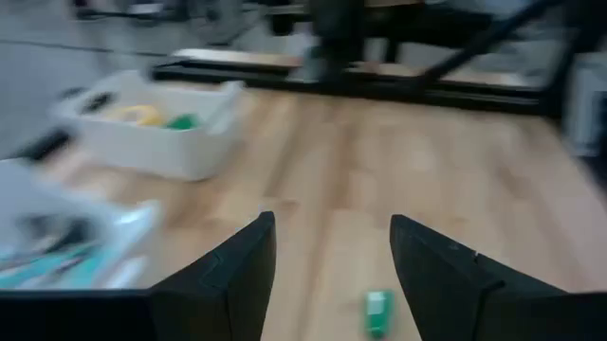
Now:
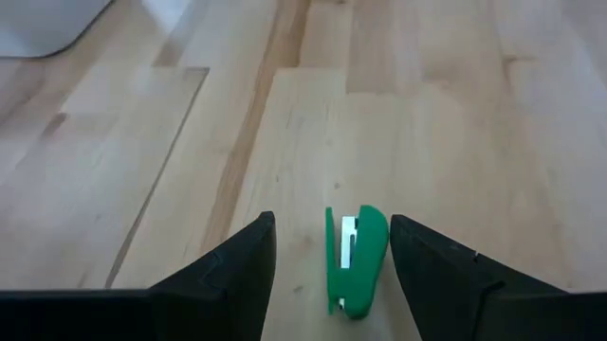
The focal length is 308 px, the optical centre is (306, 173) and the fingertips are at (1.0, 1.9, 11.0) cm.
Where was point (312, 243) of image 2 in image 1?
[353, 307]
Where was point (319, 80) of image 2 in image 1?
[358, 219]
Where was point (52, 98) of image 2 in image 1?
[202, 210]
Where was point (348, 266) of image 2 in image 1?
[377, 313]
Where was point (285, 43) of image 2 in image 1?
[338, 192]
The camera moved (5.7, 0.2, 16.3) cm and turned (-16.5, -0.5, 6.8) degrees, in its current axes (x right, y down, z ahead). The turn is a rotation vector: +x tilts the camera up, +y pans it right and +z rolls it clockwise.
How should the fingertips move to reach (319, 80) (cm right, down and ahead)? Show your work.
Match in image 1: (358, 219)
Lens distortion: small
Without the rotation = (358, 219) rotated by (16.5, 0.5, -6.8) degrees = (361, 123)
Parallax in y = 123 - 80 = 43 px
Pixels from centre = 123 - 173 = -50 px
Depth = (focal length * move down - pixels from centre * move ahead) / parallax = (308 * 0.2 - (-50) * 16.3) / 43 = (61.6 - (-815)) / 43 = 876.6 / 43 = 20.4 cm
Right of the camera = (x - centre x) * depth / focal length = (319 - 306) * 20.4 / 308 = 0.9 cm
Down from the camera = (y - centre y) * depth / focal length = (80 - 173) * 20.4 / 308 = -6.2 cm
From the fingertips = (right, down, depth) - fingertips = (0.9, -6.2, 20.4) - (1.0, 1.9, 11.0) = (-0.1, -8.1, 9.4) cm
Between the fingers? no
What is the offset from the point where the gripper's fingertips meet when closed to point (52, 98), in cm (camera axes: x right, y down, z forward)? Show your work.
Match in image 1: (202, 210)
Lens distortion: small
Without the rotation = (202, 210) rotated by (16.5, 0.5, -6.8) degrees = (205, 133)
Parallax in x = 205 - 52 = 153 px
Pixels from centre = 205 - 306 = -101 px
Depth = (focal length * move right - pixels from centre * move ahead) / parallax = (308 * 5.7 - (-101) * 16.3) / 153 = (1755.6 - (-1646.3)) / 153 = 3401.9 / 153 = 22.2 cm
Right of the camera: about -18.5 cm
Down from the camera: about -5.5 cm
From the fingertips = (right, down, depth) - fingertips = (-18.5, -5.5, 22.2) - (1.0, 1.9, 11.0) = (-19.5, -7.4, 11.2) cm
Between the fingers? no
